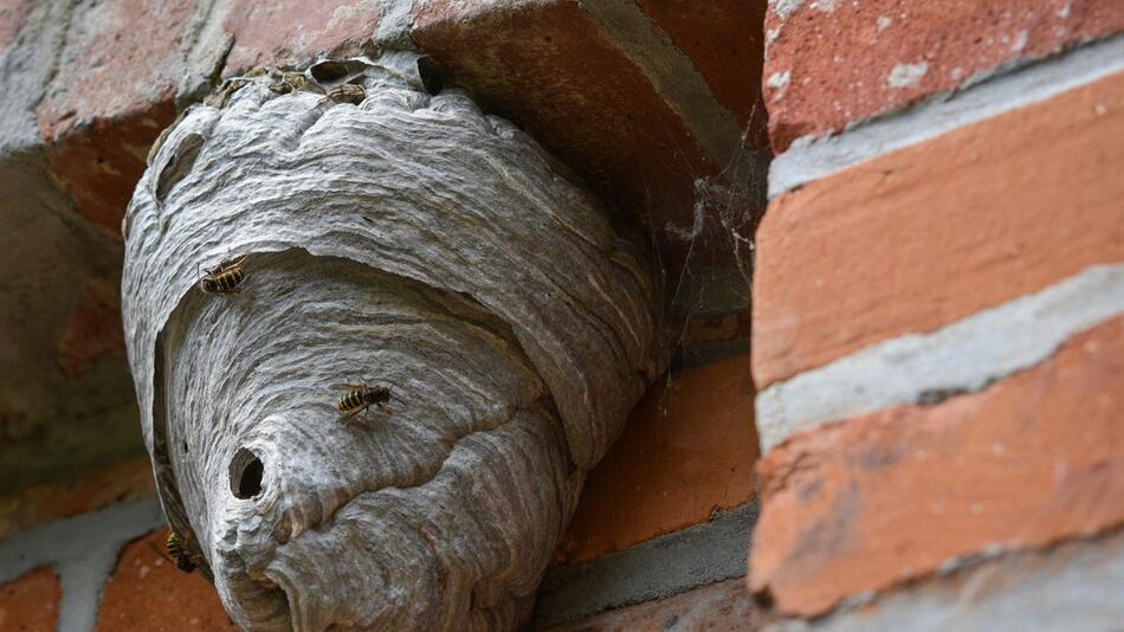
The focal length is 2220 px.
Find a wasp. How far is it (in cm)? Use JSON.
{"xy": [362, 399], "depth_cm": 65.0}
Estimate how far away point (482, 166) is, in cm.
68.4
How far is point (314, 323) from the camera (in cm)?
67.7
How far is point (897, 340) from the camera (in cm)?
49.0
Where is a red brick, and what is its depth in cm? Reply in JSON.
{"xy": [670, 463], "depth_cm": 69.5}
